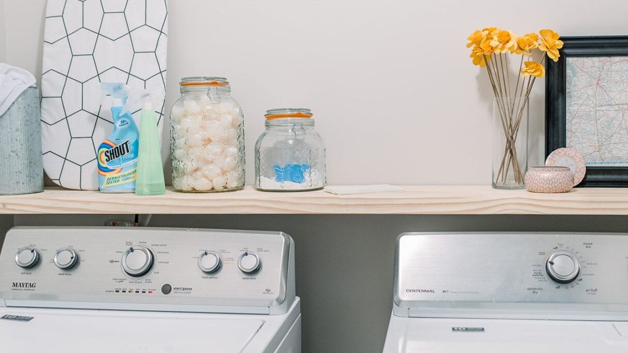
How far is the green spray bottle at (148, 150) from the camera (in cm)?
149.2
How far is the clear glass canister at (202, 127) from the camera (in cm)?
147.5
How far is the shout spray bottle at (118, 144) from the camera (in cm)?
154.7
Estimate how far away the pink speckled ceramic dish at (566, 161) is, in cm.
149.9
